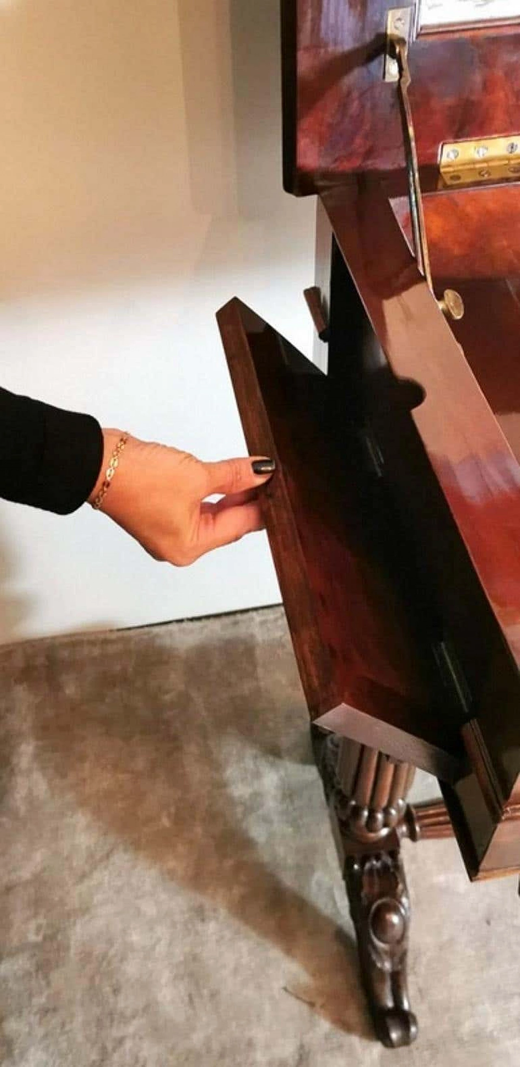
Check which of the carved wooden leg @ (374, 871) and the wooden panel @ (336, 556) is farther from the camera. The carved wooden leg lies farther out.
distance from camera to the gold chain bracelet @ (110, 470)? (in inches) Close to 37.1 inches.
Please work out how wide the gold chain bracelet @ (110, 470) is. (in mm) It's about 6 millimetres across.
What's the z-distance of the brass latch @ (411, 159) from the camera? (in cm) I'd say 84.9 centimetres.
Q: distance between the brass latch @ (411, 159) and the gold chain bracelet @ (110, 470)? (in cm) Looks like 29.3 centimetres.
